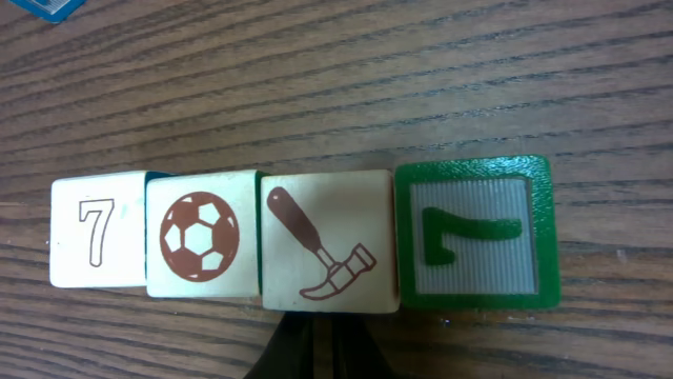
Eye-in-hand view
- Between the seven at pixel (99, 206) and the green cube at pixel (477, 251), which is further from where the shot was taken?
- That would be the seven.
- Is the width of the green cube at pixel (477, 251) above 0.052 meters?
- no
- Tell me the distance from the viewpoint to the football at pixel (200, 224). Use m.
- Looks like 0.081 meters.
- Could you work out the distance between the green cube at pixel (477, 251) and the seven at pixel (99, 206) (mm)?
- About 92 millimeters, straight-line.
